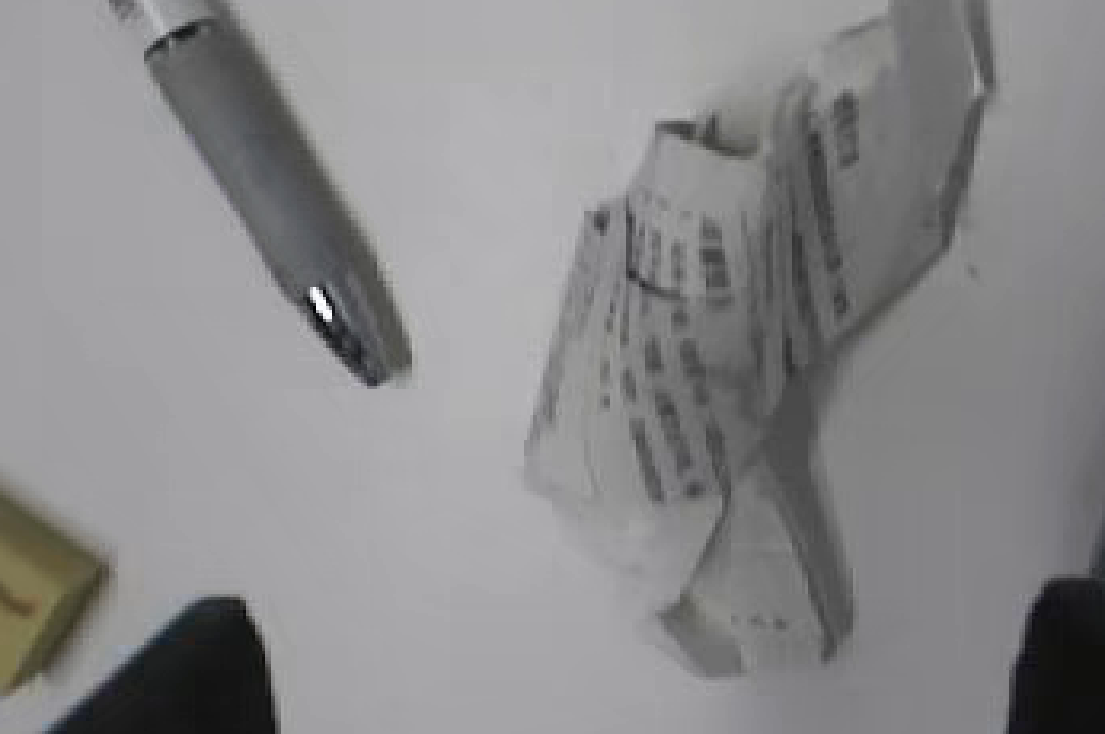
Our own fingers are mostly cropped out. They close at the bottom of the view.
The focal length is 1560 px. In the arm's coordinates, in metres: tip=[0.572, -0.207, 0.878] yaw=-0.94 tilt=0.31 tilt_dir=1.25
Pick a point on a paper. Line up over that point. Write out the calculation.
Paper: at (729, 272)
Spot straight below the gripper: (749, 475)
Error right in the picture ≈ -0.001 m
Error up in the picture ≈ 0.028 m
Picture right, in the arm's axes = (cos(yaw), sin(yaw)) = (cos(-0.94), sin(-0.94)) = (0.590, -0.808)
Picture up, in the arm's axes = (-sin(yaw), cos(yaw)) = (0.808, 0.590)
Move = error right × picture right + error up × picture up = -0.001 × (0.590, -0.808) + 0.028 × (0.808, 0.590) = (0.022, 0.017) m
New position = tip + move = (0.572, -0.207) + (0.022, 0.017) = (0.594, -0.190) m
Length of the move = √(0.022² + 0.017²) = 0.028 m
Lined up before moving (within 0.02 m)? 0.028 ≥ 0.02, so no
